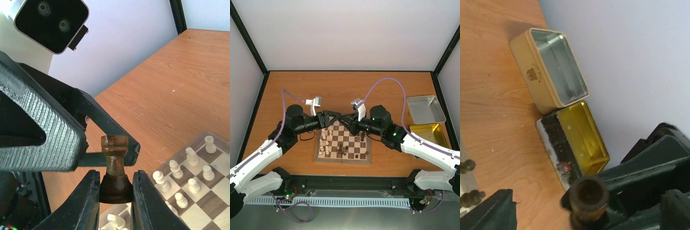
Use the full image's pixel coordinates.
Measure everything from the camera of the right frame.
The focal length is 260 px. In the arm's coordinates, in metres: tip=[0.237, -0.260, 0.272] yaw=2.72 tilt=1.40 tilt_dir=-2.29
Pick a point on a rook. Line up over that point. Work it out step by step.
Rook: pixel (588, 195)
Going straight down, the gripper lands at: (588, 206)
Offset right in the picture ≈ -0.008 m
Offset up in the picture ≈ 0.000 m
Picture right, in the arm's axes = (cos(yaw), sin(yaw)) = (cos(2.72), sin(2.72)) = (-0.912, 0.409)
Picture up, in the arm's axes = (-sin(yaw), cos(yaw)) = (-0.409, -0.912)
Move = offset right * picture right + offset up * picture up = -0.008 * (-0.912, 0.409) + 0.000 * (-0.409, -0.912) = (0.007, -0.003) m
Target = tip + move = (0.237, -0.260) + (0.007, -0.003) = (0.244, -0.263) m
Length of the move = sqrt(0.007^2 + (-0.003)^2) = 0.008 m
Already lined up (within 0.02 m)? 0.008 < 0.02, so yes
